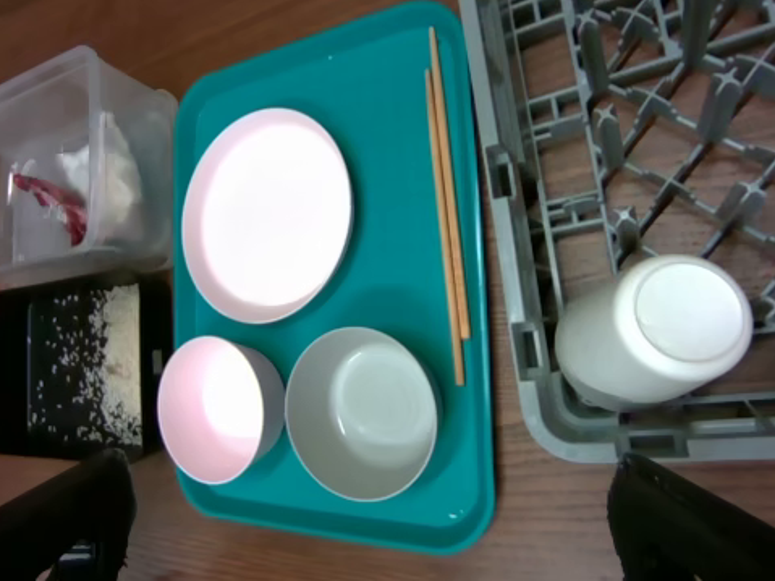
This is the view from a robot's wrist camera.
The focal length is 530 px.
For the pink plate at (267,207), what's the left/right correction for the gripper?
[A] right: 9.3 centimetres [B] left: 9.3 centimetres
Answer: [B] left: 9.3 centimetres
how far is the white cup at (652,335) in front of gripper along the direction its pointing
[A] 12.1 centimetres [B] 26.2 centimetres
Answer: [A] 12.1 centimetres
Q: lateral offset of the white cup at (652,335) from the end effector's fingertips.
[A] left: 11.9 centimetres [B] right: 11.9 centimetres
Answer: [B] right: 11.9 centimetres
How far away along the pointing direction is the pink plate at (267,207) from the gripper fingertips?
[A] 97.6 centimetres [B] 38.3 centimetres [C] 61.1 centimetres [D] 24.0 centimetres
Answer: [B] 38.3 centimetres
